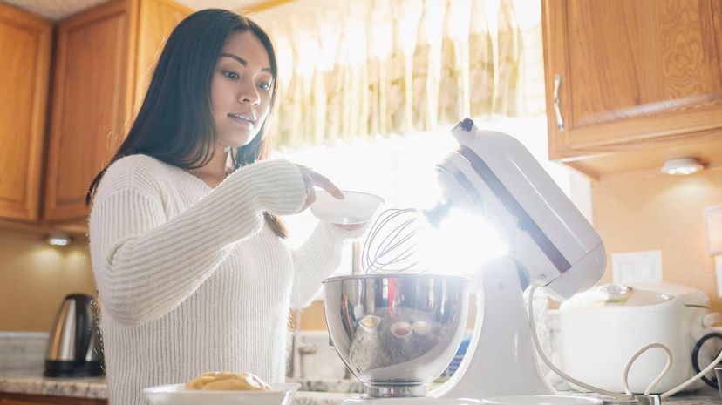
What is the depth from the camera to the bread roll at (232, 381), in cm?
59.1
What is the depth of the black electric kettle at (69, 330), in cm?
236.9
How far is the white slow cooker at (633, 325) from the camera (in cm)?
142.8
